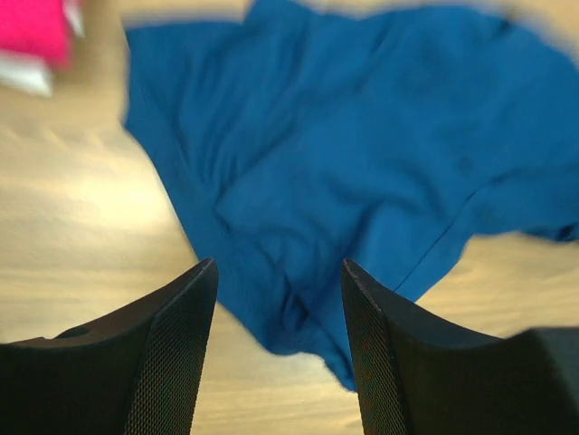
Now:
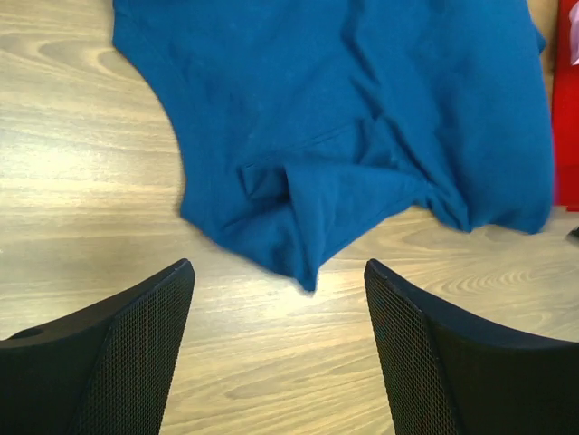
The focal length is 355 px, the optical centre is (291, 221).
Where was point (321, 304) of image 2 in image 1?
hidden
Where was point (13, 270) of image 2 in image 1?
hidden
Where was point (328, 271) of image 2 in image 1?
hidden
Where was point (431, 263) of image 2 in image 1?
hidden
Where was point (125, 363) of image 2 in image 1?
on the gripper
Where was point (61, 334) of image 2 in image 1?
on the gripper
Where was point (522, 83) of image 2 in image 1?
out of view
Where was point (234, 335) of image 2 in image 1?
out of view
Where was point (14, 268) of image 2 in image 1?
hidden
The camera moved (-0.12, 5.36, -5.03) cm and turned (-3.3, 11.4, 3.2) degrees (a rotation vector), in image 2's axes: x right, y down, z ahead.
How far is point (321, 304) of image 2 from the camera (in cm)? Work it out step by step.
Same point in image 1: hidden, so can't triangulate
Estimated depth ~ 36.9 cm
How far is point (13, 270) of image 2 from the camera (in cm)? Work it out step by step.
Same point in image 1: hidden, so can't triangulate
Estimated depth ~ 24.5 cm
